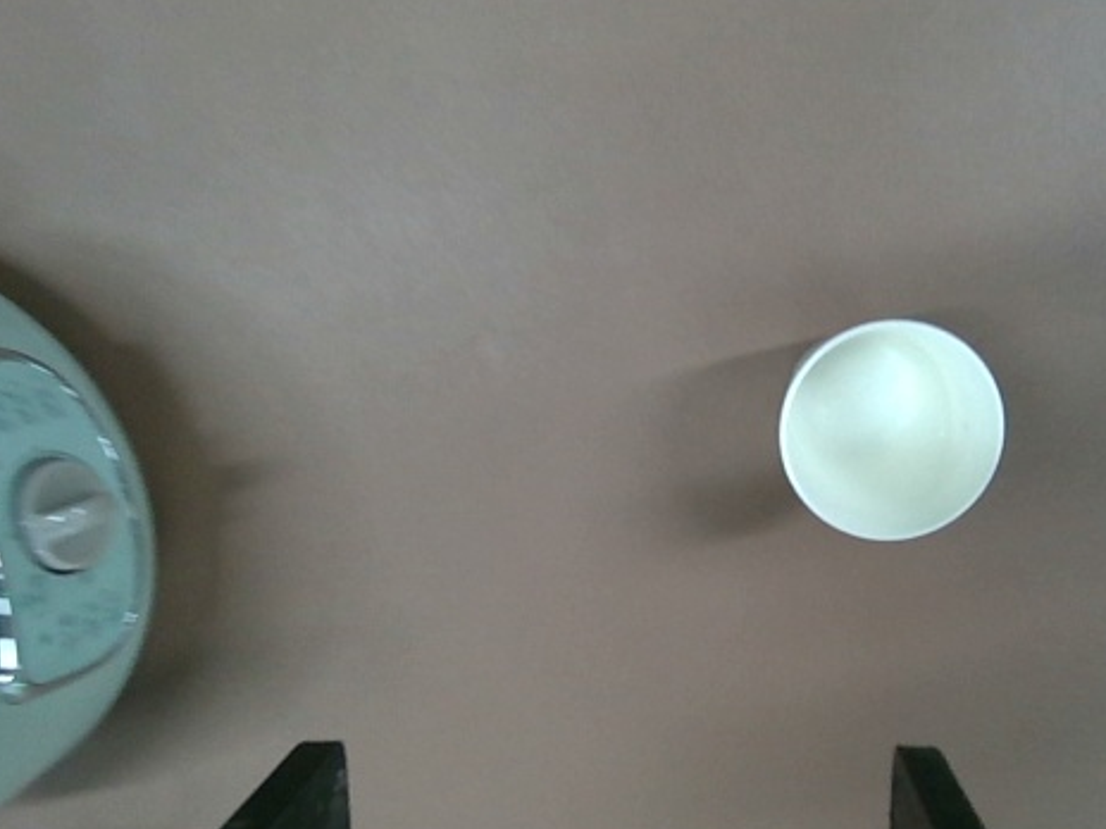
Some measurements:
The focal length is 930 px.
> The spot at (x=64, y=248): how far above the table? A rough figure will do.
It's 0 millimetres up.
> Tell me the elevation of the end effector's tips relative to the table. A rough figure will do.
I'd estimate 246 millimetres.
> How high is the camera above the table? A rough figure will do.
It's 395 millimetres up.
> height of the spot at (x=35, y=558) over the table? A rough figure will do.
It's 100 millimetres up.
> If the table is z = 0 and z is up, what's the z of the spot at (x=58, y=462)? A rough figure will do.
Its height is 78 millimetres.
